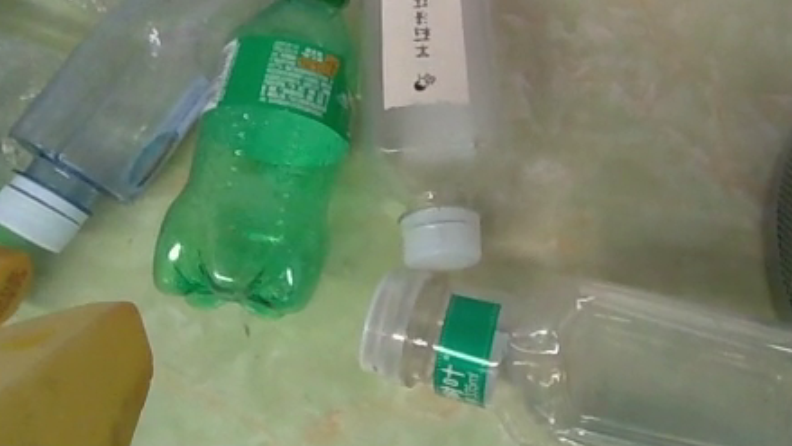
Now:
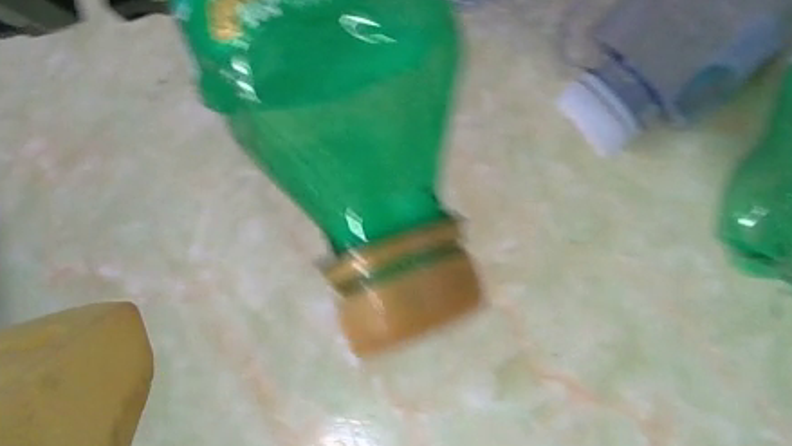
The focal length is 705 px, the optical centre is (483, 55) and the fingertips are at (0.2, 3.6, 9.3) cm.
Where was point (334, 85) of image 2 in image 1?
out of view
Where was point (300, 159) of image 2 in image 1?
out of view
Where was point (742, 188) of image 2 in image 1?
[171, 233]
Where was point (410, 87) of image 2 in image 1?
out of view
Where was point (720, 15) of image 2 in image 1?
[141, 89]
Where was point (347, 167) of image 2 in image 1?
out of view
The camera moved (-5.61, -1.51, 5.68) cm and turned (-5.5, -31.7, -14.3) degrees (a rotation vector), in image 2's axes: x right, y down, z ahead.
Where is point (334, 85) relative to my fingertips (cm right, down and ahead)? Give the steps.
Same point in image 1: out of view, so can't triangulate
Depth ≈ 13.9 cm
Right of the camera = (x - centre x) * depth / focal length = (334 - 483) * 13.9 / 705 = -2.9 cm
Down from the camera = (y - centre y) * depth / focal length = (85 - 55) * 13.9 / 705 = 0.6 cm
Offset = (right, down, depth) - fingertips = (-2.9, 0.6, 13.9) - (0.2, 3.6, 9.3) = (-3.1, -3.0, 4.6) cm
If I closed now, would that point be between the fingertips? no
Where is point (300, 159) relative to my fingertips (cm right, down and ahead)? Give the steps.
Same point in image 1: out of view, so can't triangulate
Depth ≈ 14.1 cm
Right of the camera = (x - centre x) * depth / focal length = (300 - 483) * 14.1 / 705 = -3.7 cm
Down from the camera = (y - centre y) * depth / focal length = (159 - 55) * 14.1 / 705 = 2.1 cm
Offset = (right, down, depth) - fingertips = (-3.7, 2.1, 14.1) - (0.2, 3.6, 9.3) = (-3.9, -1.5, 4.8) cm
If I closed now, would that point be between the fingertips? no
